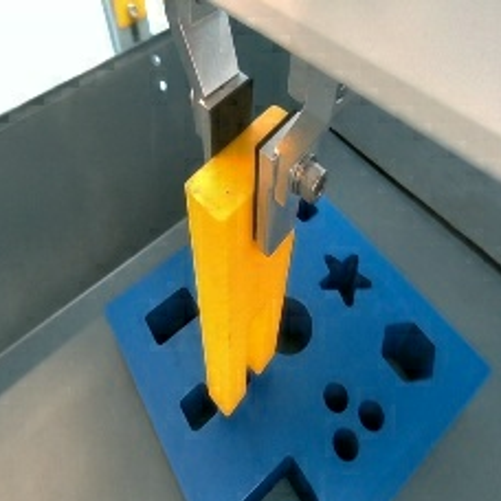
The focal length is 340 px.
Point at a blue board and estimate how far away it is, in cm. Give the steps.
Pixel: (365, 379)
Endpoints: (165, 448), (446, 323)
Size in pixels = √((446 − 165)² + (448 − 323)²) = 308 px
Real size ≈ 23.6 cm
Depth = focal length × real size / size in pixels = 340 × 23.6 / 308 = 26.1 cm
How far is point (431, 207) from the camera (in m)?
0.40
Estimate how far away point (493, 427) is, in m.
0.29
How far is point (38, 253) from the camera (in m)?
0.34
